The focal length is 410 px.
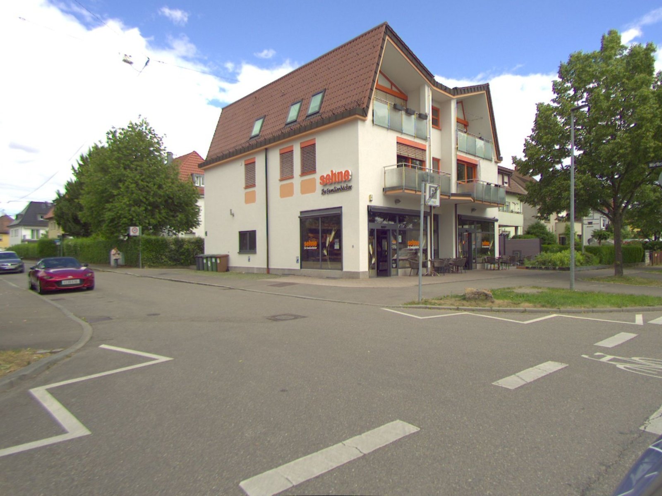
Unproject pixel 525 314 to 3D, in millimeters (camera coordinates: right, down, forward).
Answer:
(4354, 1426, 9194)

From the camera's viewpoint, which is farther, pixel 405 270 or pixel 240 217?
pixel 240 217

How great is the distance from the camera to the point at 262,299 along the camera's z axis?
12.2m

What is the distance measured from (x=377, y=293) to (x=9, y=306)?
9.70 m

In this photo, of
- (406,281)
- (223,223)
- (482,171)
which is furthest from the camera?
(223,223)

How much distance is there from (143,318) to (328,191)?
1132 centimetres

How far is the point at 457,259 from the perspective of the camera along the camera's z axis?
832 inches

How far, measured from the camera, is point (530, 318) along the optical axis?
28.4 feet

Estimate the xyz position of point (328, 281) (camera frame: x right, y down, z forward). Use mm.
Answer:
(-112, 1281, 16382)

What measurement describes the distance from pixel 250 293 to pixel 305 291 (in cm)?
191

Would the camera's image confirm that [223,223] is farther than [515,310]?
Yes

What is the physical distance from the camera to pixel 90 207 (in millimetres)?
32464

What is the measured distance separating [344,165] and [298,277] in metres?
5.23

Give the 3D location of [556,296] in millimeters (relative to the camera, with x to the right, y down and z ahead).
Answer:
(5718, 1177, 10408)

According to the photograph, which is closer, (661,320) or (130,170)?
(661,320)

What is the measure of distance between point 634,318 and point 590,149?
12534 millimetres

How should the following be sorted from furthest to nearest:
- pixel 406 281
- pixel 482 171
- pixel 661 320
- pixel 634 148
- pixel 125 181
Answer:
pixel 125 181
pixel 482 171
pixel 634 148
pixel 406 281
pixel 661 320

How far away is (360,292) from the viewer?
12.8 meters

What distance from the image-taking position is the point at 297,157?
20.5 m

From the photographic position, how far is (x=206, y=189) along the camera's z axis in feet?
91.3

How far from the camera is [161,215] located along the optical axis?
101ft

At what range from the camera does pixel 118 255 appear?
30.3 m

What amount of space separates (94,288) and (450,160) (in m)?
18.3
